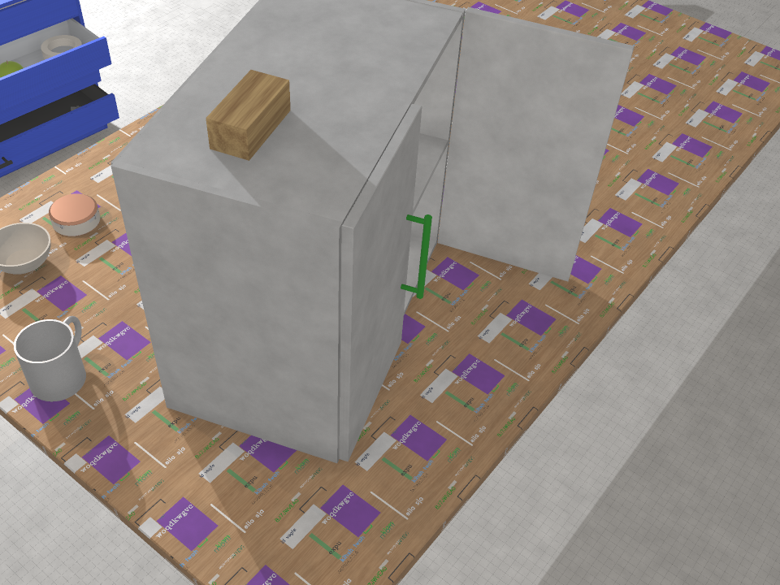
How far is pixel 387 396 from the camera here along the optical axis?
1391 millimetres

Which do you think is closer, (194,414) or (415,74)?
(415,74)

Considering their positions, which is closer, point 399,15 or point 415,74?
point 415,74

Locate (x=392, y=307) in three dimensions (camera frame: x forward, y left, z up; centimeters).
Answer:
(130.3, -0.3, -2.2)

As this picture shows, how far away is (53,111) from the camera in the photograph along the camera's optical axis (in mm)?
2691

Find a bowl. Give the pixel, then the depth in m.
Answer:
(23, 247), 1.566 m

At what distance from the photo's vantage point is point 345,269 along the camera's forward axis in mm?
1014

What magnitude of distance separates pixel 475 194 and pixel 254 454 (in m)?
0.573

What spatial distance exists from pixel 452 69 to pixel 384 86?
9.63 inches

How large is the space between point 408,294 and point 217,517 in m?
0.504

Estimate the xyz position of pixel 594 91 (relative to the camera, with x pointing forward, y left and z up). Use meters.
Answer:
(1.304, -0.300, 0.295)

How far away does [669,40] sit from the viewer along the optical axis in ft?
7.094

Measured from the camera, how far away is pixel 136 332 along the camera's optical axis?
145.6cm

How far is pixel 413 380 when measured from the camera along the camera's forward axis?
4.644 feet

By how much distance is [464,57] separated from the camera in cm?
134.4

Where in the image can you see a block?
(249, 114)

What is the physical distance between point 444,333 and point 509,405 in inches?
6.81

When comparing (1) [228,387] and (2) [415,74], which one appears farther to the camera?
(1) [228,387]

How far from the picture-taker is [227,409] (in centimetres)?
130.2
